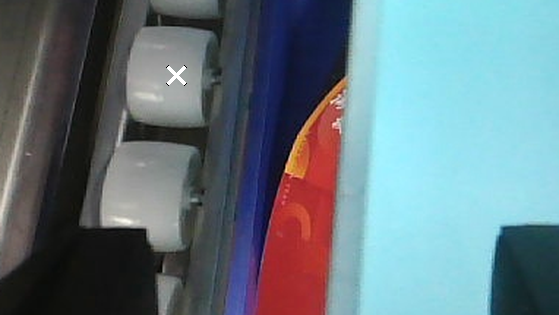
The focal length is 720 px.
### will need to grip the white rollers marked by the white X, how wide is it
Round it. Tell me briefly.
For the white rollers marked by the white X, the width is 3 cm.

